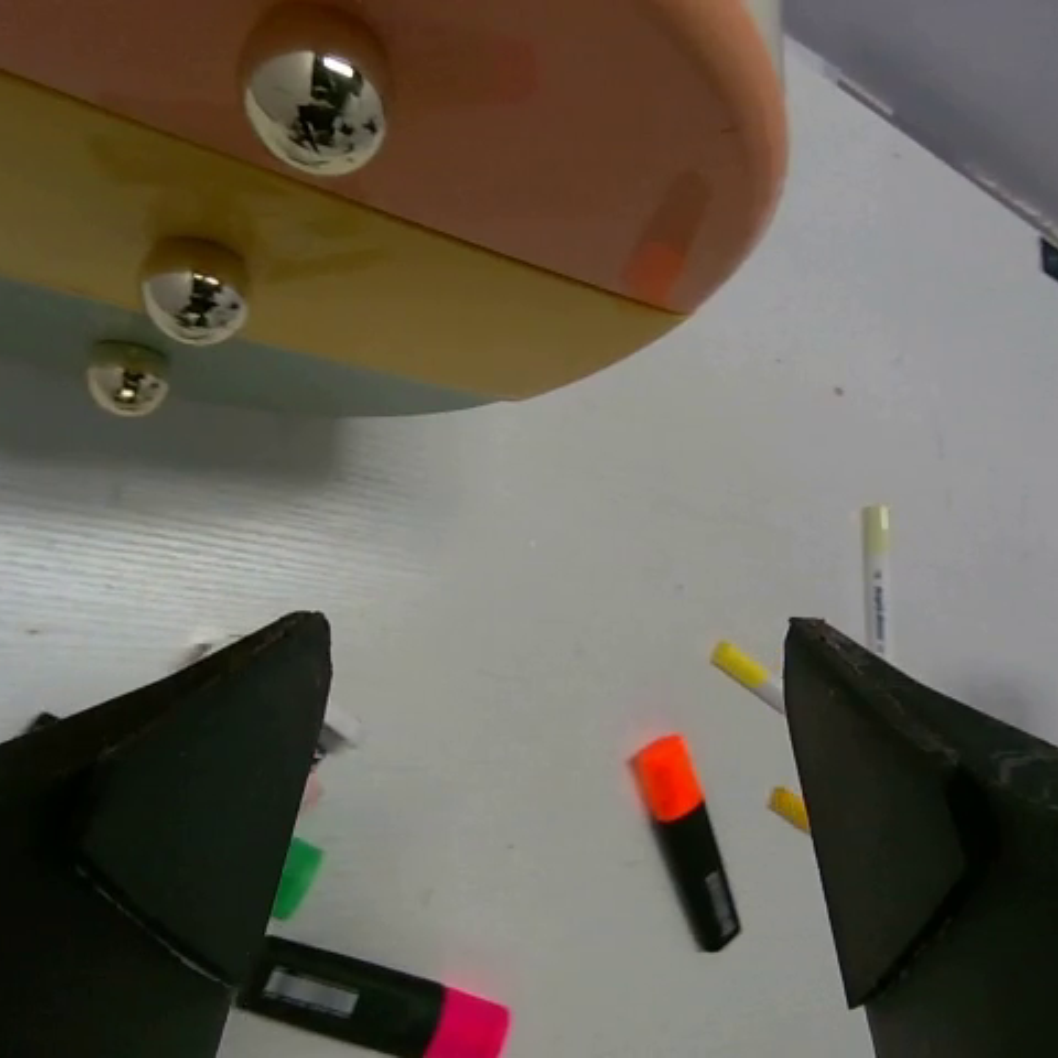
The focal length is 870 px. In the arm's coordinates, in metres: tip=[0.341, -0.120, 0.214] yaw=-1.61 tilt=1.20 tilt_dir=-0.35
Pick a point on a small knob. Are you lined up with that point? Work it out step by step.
Small knob: at (190, 281)
Where the gripper would land if lowered vertically: (218, 674)
Offset right in the image ≈ -0.052 m
Offset up in the image ≈ 0.074 m
Image right, in the arm's axes = (cos(yaw), sin(yaw)) = (cos(-1.61), sin(-1.61)) = (-0.039, -0.999)
Image up, in the arm's axes = (-sin(yaw), cos(yaw)) = (0.999, -0.039)
Move = offset right × image right + offset up × image up = -0.052 × (-0.039, -0.999) + 0.074 × (0.999, -0.039) = (0.076, 0.049) m
New position = tip + move = (0.341, -0.120) + (0.076, 0.049) = (0.417, -0.071) m
Length of the move = √(0.076² + 0.049²) = 0.090 m
Lined up (within 0.02 m)? 0.090 ≥ 0.02, so no
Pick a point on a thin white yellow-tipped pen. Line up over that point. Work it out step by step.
Thin white yellow-tipped pen: at (876, 516)
Where the gripper would land if lowered vertically: (218, 674)
Offset right in the image ≈ 0.383 m
Offset up in the image ≈ 0.109 m
Image right, in the arm's axes = (cos(yaw), sin(yaw)) = (cos(-1.61), sin(-1.61)) = (-0.039, -0.999)
Image up, in the arm's axes = (-sin(yaw), cos(yaw)) = (0.999, -0.039)
Move = offset right × image right + offset up × image up = 0.383 × (-0.039, -0.999) + 0.109 × (0.999, -0.039) = (0.094, -0.387) m
New position = tip + move = (0.341, -0.120) + (0.094, -0.387) = (0.435, -0.507) m
Length of the move = √(0.094² + (-0.387)²) = 0.398 m
Lined up already (within 0.02 m)? 0.398 ≥ 0.02, so no
